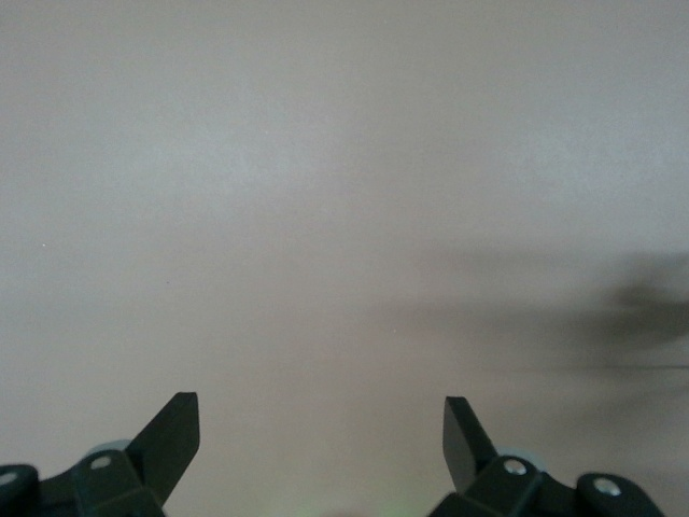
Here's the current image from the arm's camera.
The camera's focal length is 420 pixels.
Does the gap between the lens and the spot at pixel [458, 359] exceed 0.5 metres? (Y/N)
Y

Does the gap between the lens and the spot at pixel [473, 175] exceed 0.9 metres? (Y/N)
N

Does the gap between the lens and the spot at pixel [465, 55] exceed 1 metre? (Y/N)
N

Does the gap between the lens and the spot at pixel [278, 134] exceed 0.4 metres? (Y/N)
Y

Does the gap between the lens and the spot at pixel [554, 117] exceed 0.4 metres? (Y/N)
Y

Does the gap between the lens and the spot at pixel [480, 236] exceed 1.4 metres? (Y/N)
N

